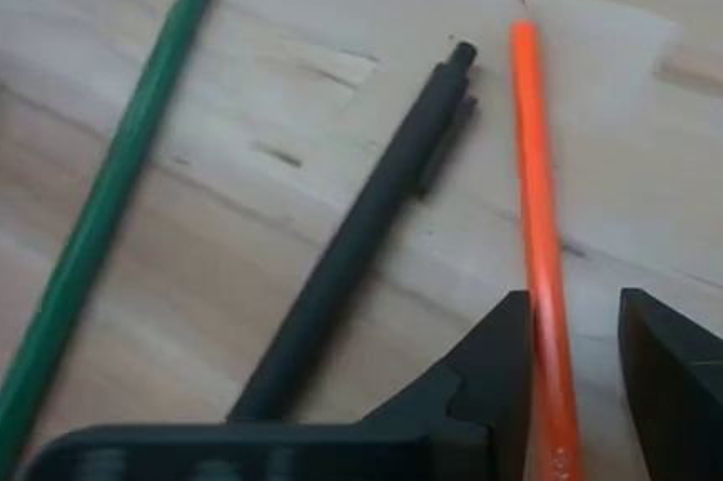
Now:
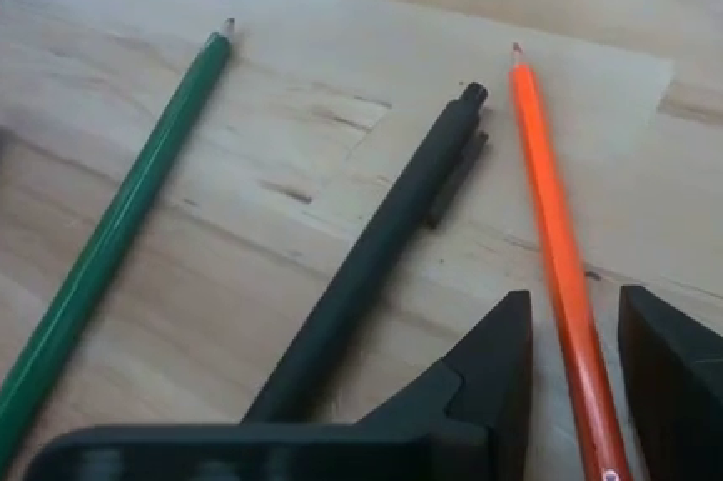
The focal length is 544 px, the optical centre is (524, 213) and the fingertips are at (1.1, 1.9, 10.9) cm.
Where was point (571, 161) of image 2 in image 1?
[564, 129]
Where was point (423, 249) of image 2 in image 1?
[412, 220]
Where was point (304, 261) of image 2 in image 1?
[297, 228]
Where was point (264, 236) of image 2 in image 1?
[256, 200]
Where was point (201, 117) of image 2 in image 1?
[185, 68]
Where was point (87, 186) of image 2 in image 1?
[76, 139]
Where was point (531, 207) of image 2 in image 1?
[518, 181]
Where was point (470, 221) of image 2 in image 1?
[459, 189]
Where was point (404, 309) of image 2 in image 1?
[394, 280]
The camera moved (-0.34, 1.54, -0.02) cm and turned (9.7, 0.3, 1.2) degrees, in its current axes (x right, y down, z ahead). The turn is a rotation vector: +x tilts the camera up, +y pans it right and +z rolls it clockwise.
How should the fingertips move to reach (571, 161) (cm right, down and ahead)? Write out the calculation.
Match in image 1: (564, 129)
Lens distortion: small
With the camera's turn undone = (564, 129) rotated by (-9.7, -0.3, -1.2) degrees = (560, 221)
Parallax in y = 221 - 161 = 60 px
Pixels from centre = 221 - 213 = 8 px
Depth = (focal length * move down - pixels from centre * move ahead) / parallax = (544 * 1.54 - 8 * (-0.02)) / 60 = (837.76 - (-0.16)) / 60 = 837.92 / 60 = 14.0 cm
Right of the camera = (x - centre x) * depth / focal length = (571 - 524) * 14.0 / 544 = 1.2 cm
Down from the camera = (y - centre y) * depth / focal length = (161 - 213) * 14.0 / 544 = -1.3 cm
From the fingertips = (right, down, depth) - fingertips = (1.2, -1.3, 14.0) - (1.1, 1.9, 10.9) = (0.1, -3.2, 3.1) cm
Between the fingers? no
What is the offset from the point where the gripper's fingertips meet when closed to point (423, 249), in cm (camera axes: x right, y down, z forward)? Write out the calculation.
Match in image 1: (412, 220)
Lens distortion: small
With the camera's turn undone = (412, 220) rotated by (-9.7, -0.3, -1.2) degrees = (408, 316)
Parallax in y = 316 - 249 = 67 px
Pixels from centre = 316 - 213 = 103 px
Depth = (focal length * move down - pixels from centre * move ahead) / parallax = (544 * 1.54 - 103 * (-0.02)) / 67 = (837.76 - (-2.06)) / 67 = 839.82 / 67 = 12.5 cm
Right of the camera = (x - centre x) * depth / focal length = (423 - 524) * 12.5 / 544 = -2.3 cm
Down from the camera = (y - centre y) * depth / focal length = (249 - 213) * 12.5 / 544 = 0.8 cm
From the fingertips = (right, down, depth) - fingertips = (-2.3, 0.8, 12.5) - (1.1, 1.9, 10.9) = (-3.4, -1.1, 1.6) cm
Between the fingers? no
